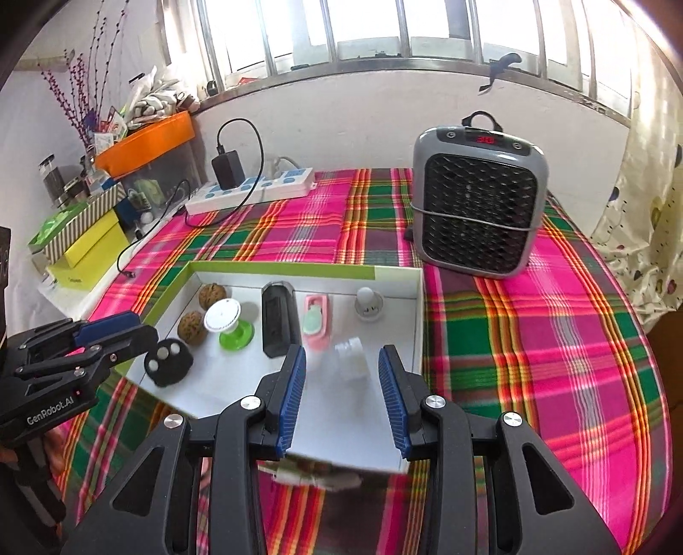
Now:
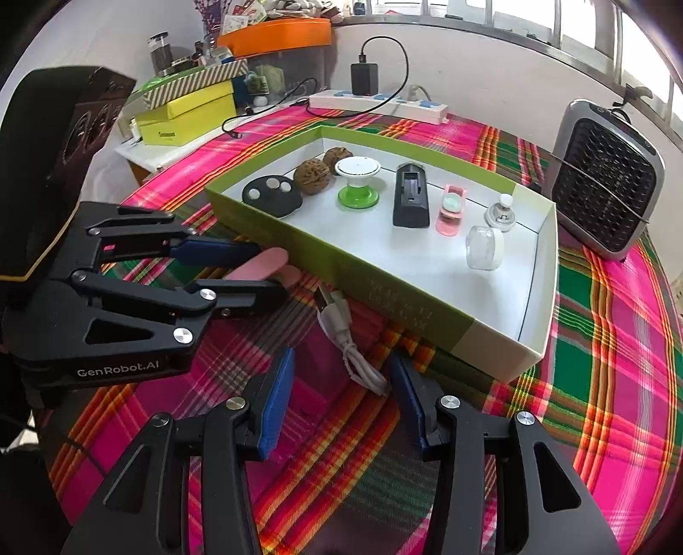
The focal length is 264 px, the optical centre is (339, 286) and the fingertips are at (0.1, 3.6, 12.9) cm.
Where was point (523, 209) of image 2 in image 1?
[391, 285]
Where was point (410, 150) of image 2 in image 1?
[270, 266]
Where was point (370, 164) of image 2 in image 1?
[231, 309]
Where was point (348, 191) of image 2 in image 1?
[225, 336]
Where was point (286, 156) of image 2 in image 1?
[169, 307]
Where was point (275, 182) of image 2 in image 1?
[164, 351]
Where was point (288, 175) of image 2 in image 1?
[174, 333]
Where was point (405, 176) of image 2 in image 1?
[267, 304]
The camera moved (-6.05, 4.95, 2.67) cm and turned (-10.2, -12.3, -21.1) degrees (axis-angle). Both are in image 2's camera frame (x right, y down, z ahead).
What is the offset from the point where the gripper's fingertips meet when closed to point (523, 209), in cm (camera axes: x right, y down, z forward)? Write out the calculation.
Same point in image 1: (391, 285)
Lens distortion: too large to triangulate
Estimated depth ≈ 17.1 cm
Right of the camera ≈ 15.1 cm
Down from the camera ≈ -6.3 cm
Offset = (right, down, depth) − fingertips = (15.1, -6.3, 17.1) − (0.1, 3.6, 12.9) = (15.0, -9.9, 4.2) cm
Between the fingers? no
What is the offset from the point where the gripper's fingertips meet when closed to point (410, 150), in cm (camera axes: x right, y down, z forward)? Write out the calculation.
Same point in image 1: (270, 266)
Lens distortion: too large to triangulate
Estimated depth ≈ 20.5 cm
Right of the camera ≈ 6.3 cm
Down from the camera ≈ -12.0 cm
Offset = (right, down, depth) − fingertips = (6.3, -12.0, 20.5) − (0.1, 3.6, 12.9) = (6.2, -15.6, 7.6) cm
Between the fingers? no
